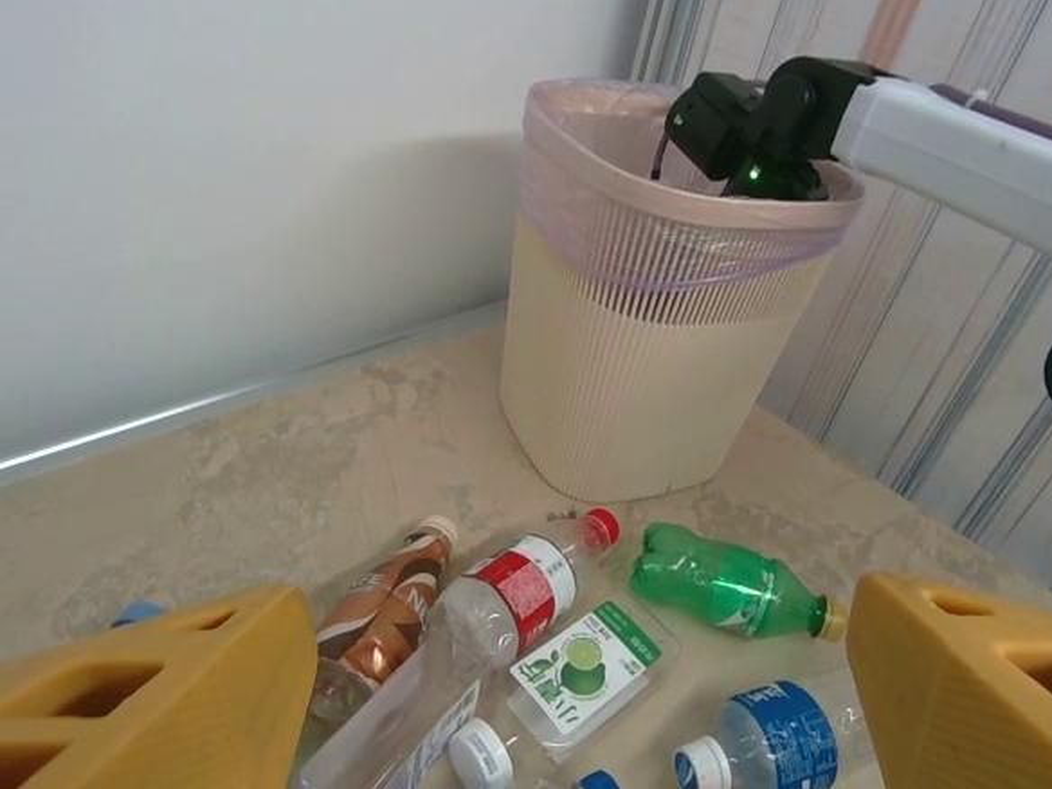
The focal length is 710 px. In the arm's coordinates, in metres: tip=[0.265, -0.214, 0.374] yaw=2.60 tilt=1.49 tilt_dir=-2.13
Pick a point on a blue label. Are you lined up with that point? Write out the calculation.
Blue label: pixel (795, 725)
Where the gripper would land if lowered vertically: below the image
Offset right in the image ≈ 0.194 m
Offset up in the image ≈ 0.181 m
Image right, in the arm's axes = (cos(yaw), sin(yaw)) = (cos(2.60), sin(2.60)) = (-0.857, 0.516)
Image up, in the arm's axes = (-sin(yaw), cos(yaw)) = (-0.516, -0.857)
Move = offset right * image right + offset up * image up = 0.194 * (-0.857, 0.516) + 0.181 * (-0.516, -0.857) = (-0.260, -0.055) m
Goal = tip + move = (0.265, -0.214) + (-0.260, -0.055) = (0.005, -0.269) m
Length of the move = sqrt((-0.260)^2 + (-0.055)^2) = 0.266 m
Lined up (within 0.02 m)? 0.266 >= 0.02, so no
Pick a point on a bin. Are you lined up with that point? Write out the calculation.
Bin: pixel (658, 294)
Where the gripper would land if lowered vertically: below the image
Offset right in the image ≈ 0.084 m
Offset up in the image ≈ 0.380 m
Image right, in the arm's axes = (cos(yaw), sin(yaw)) = (cos(2.60), sin(2.60)) = (-0.857, 0.516)
Image up, in the arm's axes = (-sin(yaw), cos(yaw)) = (-0.516, -0.857)
Move = offset right * image right + offset up * image up = 0.084 * (-0.857, 0.516) + 0.380 * (-0.516, -0.857) = (-0.268, -0.282) m
Goal = tip + move = (0.265, -0.214) + (-0.268, -0.282) = (-0.003, -0.496) m
Length of the move = sqrt((-0.268)^2 + (-0.282)^2) = 0.389 m
Lined up (within 0.02 m)? 0.389 >= 0.02, so no
